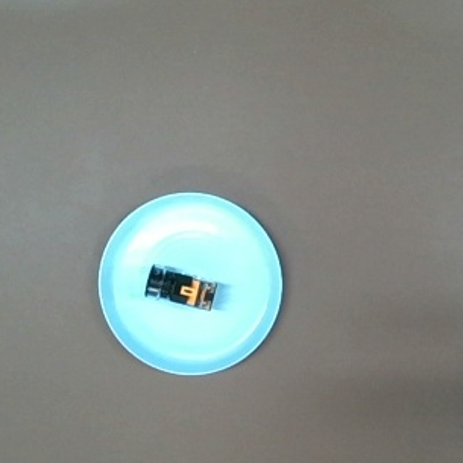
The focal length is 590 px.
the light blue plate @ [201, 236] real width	18.5 cm.
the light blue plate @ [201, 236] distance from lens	60.6 cm.
